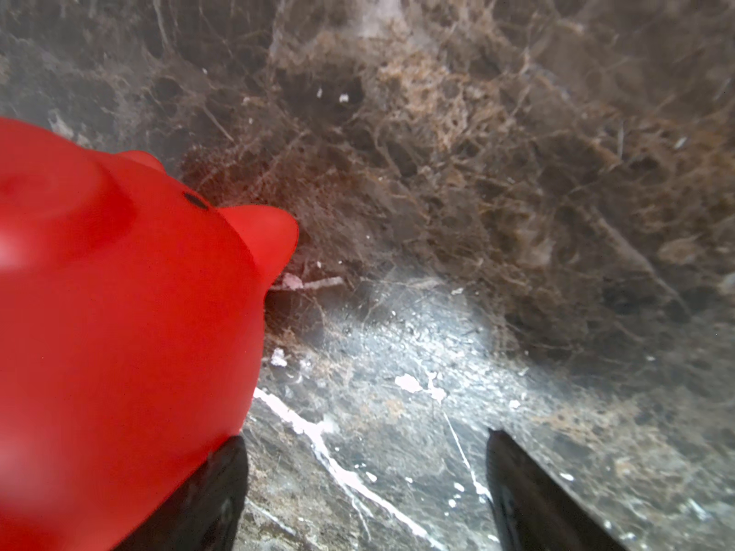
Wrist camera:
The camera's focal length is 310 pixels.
point (638, 91) depth (inches):
3.2
sensor-to-point (588, 413) distance (inches):
4.3
point (453, 396) camera distance (inches):
4.9
point (341, 48) depth estimate (inches):
4.0
spatial distance point (306, 98) to point (588, 413) (inches):
5.7
estimated depth of point (687, 518) (inches):
4.3
lens-to-point (306, 98) distance (inches):
4.3
sensor-to-point (561, 275) distance (inches):
3.9
